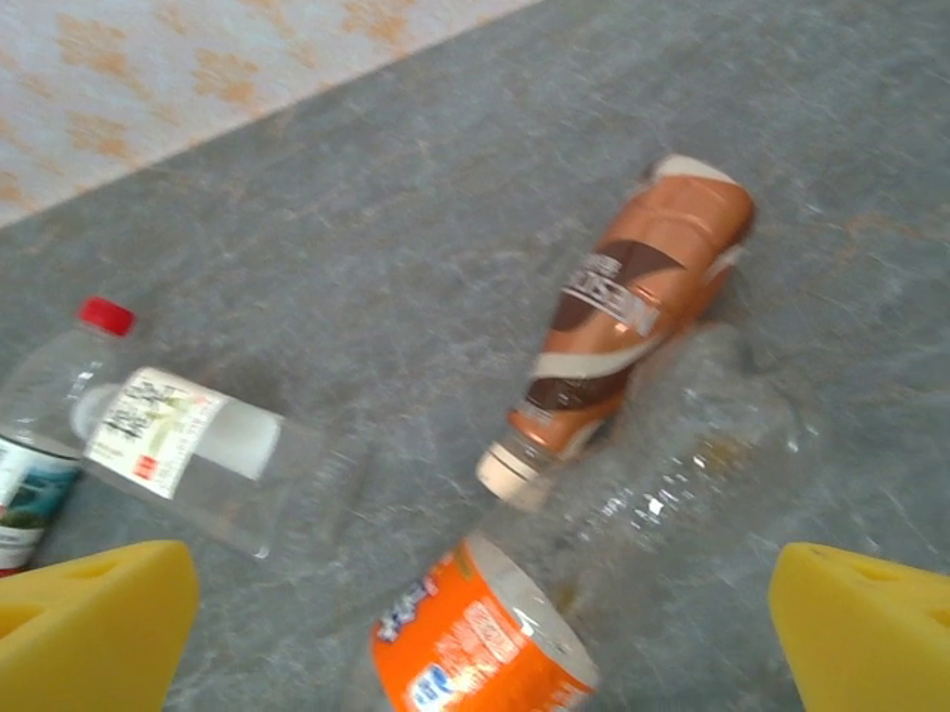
- With two side-by-side cameras at this spot, which would have the smaller pixel offset between views: the brown bottle at (655, 273) or the red cap at (100, 312)? Return JSON.
- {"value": "the red cap"}
- Someone faces the lens and wants the brown bottle at (655, 273). Starting from the red cap at (100, 312), which way should they reach, their right or left? Return JSON.
- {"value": "left"}
- Someone sharing the camera's viewpoint is told to glance toward the red cap at (100, 312). With 12 o'clock straight ahead, should they glance nearer 3 o'clock or 9 o'clock? Return JSON.
- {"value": "9 o'clock"}
